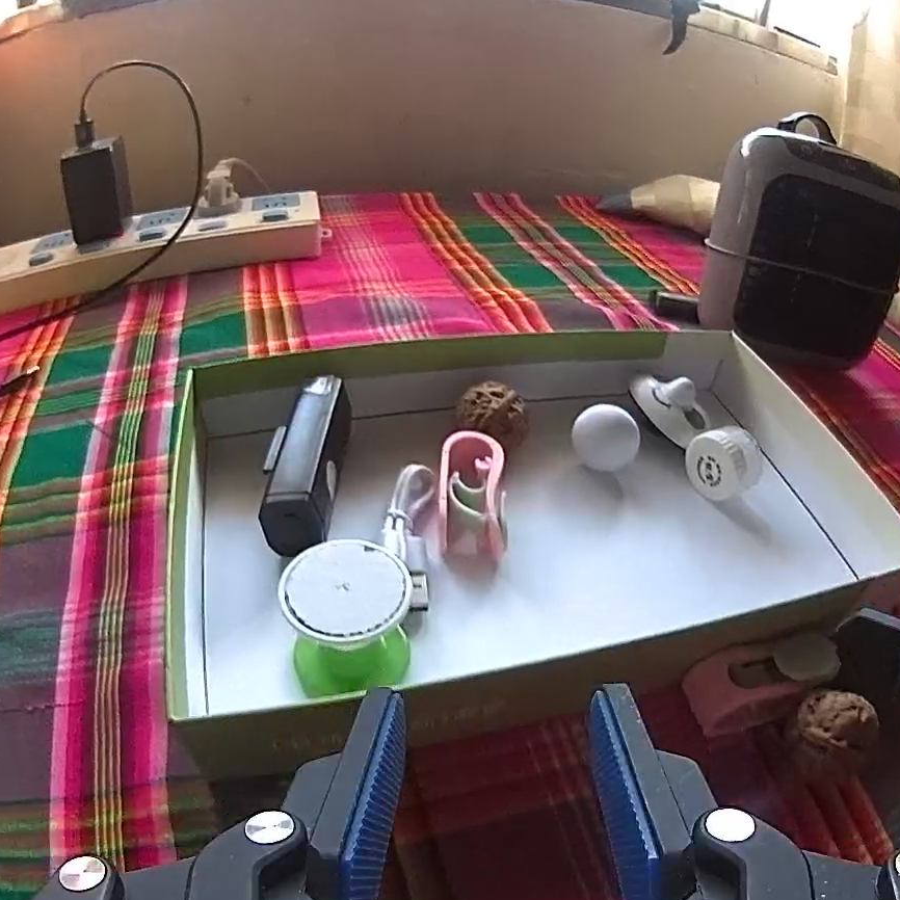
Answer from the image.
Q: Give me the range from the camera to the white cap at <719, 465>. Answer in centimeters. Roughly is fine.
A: 23 centimeters
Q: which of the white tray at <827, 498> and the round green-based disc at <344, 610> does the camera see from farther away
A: The white tray
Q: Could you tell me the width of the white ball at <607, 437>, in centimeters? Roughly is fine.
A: 3 centimeters
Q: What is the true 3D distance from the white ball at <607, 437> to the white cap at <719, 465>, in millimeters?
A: 44 millimeters
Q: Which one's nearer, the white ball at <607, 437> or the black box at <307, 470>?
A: The black box
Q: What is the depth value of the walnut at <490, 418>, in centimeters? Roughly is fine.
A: 23 centimeters
